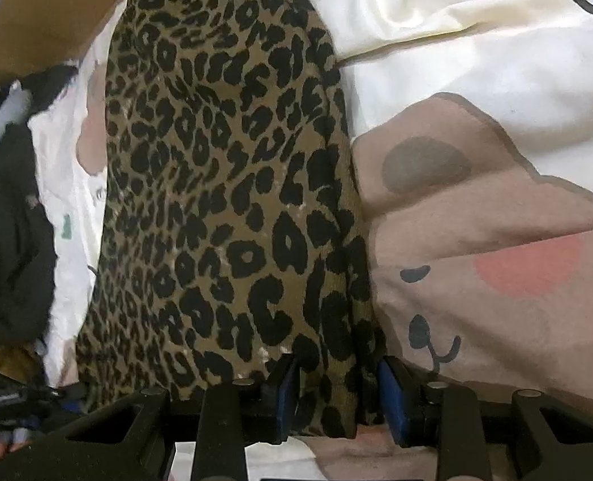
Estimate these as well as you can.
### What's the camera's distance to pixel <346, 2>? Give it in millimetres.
193 mm

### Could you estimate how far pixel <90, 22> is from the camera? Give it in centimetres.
69.9 cm

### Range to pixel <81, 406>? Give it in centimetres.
38.4 cm

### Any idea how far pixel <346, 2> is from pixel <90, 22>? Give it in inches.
29.6 in

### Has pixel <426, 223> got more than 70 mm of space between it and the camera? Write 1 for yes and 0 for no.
1

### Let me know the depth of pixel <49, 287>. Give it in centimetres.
59.3 cm

